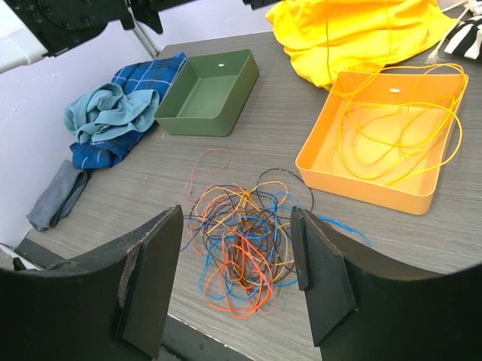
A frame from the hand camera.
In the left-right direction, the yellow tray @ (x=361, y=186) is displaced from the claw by 0.161 meters right.
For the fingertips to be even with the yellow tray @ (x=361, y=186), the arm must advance 0.163 meters.
